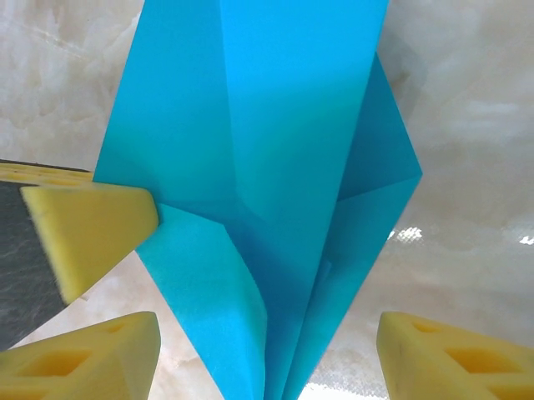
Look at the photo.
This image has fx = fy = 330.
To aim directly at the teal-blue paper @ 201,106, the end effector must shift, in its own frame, up.
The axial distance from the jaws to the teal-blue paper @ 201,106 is 0.030 metres.
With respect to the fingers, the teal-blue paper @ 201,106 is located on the left.
